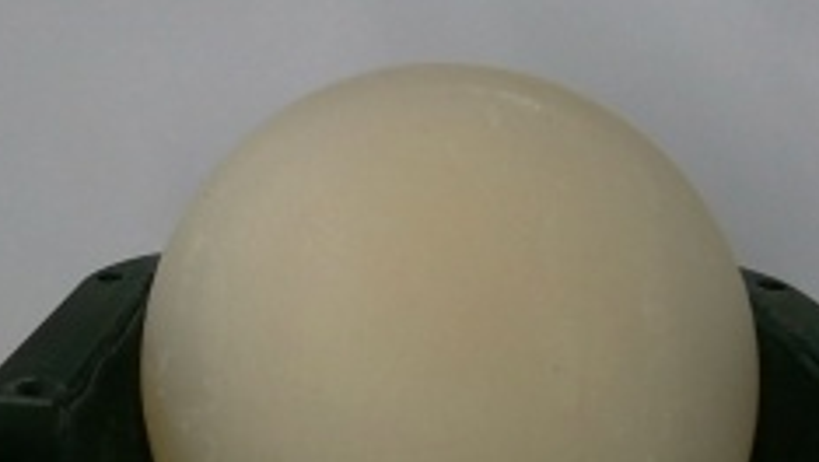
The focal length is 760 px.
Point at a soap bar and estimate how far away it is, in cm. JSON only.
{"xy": [449, 341], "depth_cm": 7.0}
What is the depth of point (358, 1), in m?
0.167
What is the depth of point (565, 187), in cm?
7.3
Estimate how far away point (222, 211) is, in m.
0.079
